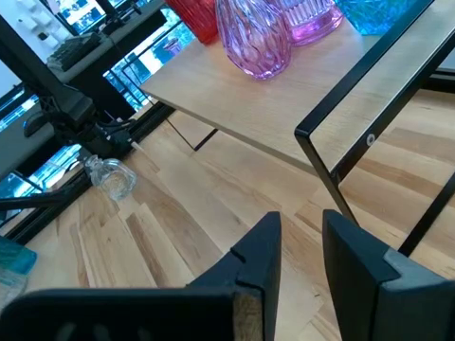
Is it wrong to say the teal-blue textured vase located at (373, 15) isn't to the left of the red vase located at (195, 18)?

no

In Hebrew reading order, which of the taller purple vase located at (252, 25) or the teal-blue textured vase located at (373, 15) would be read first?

the teal-blue textured vase

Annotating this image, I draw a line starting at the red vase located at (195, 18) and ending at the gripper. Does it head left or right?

right

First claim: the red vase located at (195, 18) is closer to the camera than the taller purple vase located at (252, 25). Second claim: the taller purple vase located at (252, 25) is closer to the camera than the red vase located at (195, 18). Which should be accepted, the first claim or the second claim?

the second claim

